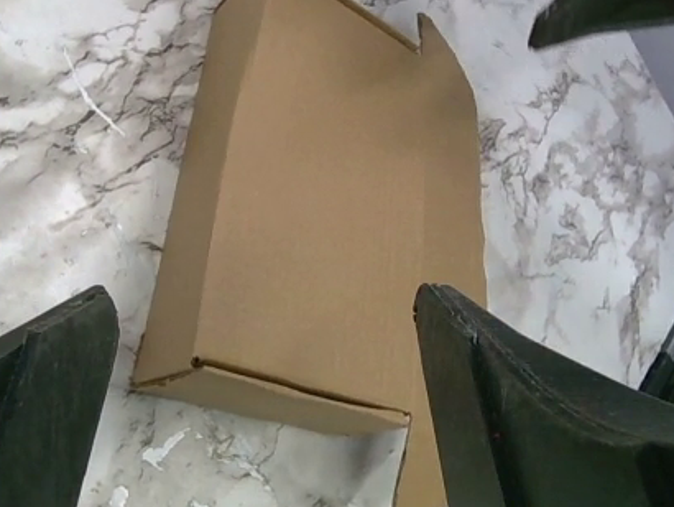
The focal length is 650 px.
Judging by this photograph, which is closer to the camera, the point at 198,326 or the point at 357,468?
the point at 198,326

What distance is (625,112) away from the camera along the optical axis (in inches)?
23.03

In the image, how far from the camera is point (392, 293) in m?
0.257

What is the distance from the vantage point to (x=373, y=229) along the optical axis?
259 millimetres

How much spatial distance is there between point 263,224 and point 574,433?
0.165m

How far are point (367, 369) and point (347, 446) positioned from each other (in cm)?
6.6

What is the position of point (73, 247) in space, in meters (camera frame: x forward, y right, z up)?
(0.232, -0.097, 0.002)

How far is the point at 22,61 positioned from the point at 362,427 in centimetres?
19.3

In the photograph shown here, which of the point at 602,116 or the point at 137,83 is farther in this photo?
the point at 602,116

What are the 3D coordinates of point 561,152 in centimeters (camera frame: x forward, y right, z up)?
(48.9, 16.7, 7.6)

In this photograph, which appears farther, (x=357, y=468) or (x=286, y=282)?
(x=357, y=468)

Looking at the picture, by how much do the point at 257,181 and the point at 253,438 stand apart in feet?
0.342

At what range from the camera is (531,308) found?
407 mm

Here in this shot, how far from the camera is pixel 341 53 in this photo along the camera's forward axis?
27.4cm

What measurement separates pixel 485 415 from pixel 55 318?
77 millimetres

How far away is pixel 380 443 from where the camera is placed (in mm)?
302

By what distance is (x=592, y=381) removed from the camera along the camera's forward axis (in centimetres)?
9.2

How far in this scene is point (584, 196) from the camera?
0.491 meters

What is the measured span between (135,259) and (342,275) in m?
0.080

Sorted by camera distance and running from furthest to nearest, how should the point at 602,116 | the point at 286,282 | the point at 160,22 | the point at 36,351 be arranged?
the point at 602,116 → the point at 160,22 → the point at 286,282 → the point at 36,351

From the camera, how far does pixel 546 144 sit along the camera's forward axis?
0.477m

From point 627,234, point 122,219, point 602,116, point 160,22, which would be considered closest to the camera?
point 122,219

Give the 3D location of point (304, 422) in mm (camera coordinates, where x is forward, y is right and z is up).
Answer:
(257, -13, -66)
